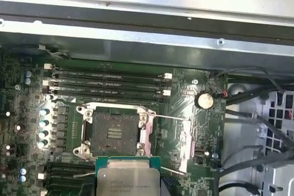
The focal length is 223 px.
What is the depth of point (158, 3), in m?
0.312
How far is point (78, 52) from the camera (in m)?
0.260
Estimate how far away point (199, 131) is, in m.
0.292
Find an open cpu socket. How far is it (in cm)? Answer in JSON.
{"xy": [114, 132], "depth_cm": 28.7}
